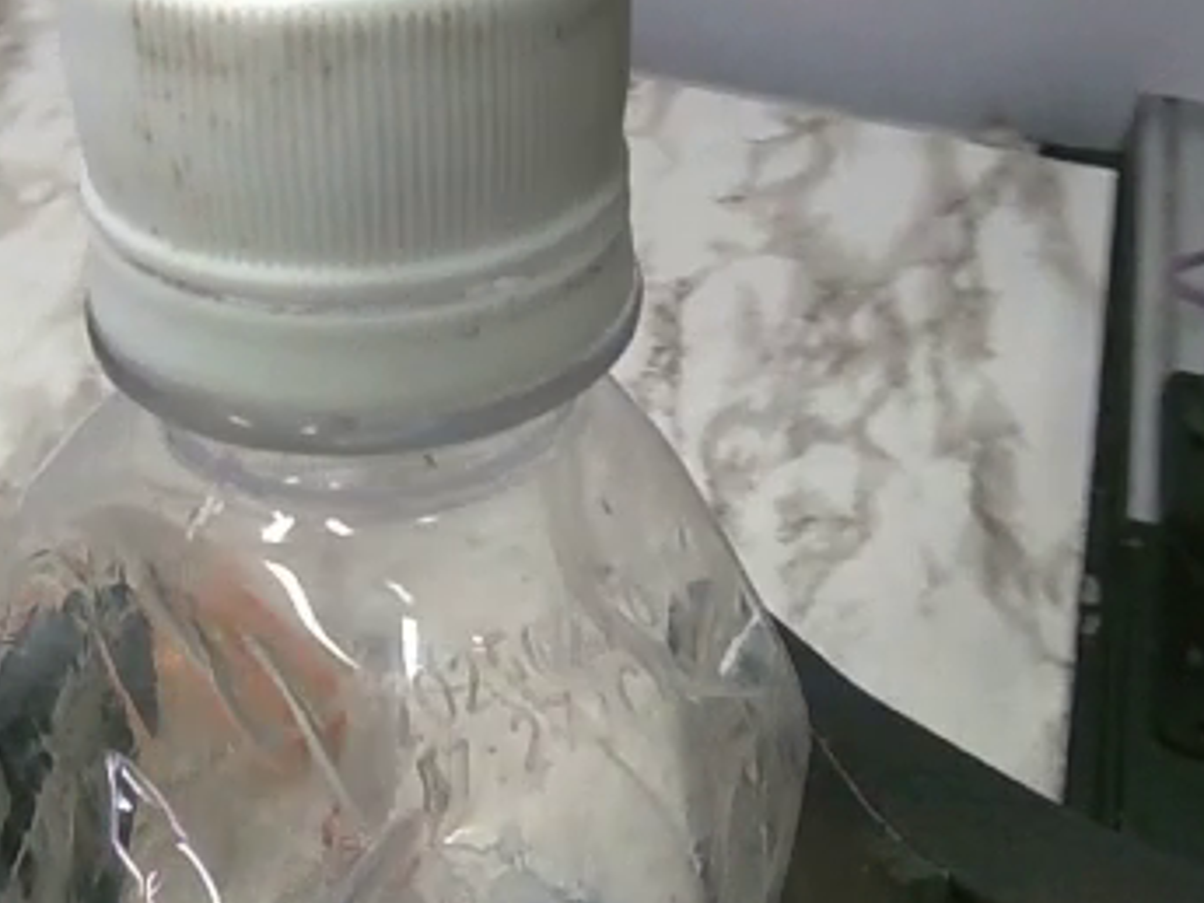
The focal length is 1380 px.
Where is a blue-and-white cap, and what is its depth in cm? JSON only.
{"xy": [344, 50], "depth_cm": 6.0}
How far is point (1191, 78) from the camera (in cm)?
75.9
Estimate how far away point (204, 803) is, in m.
0.080
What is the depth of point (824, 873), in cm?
8.5
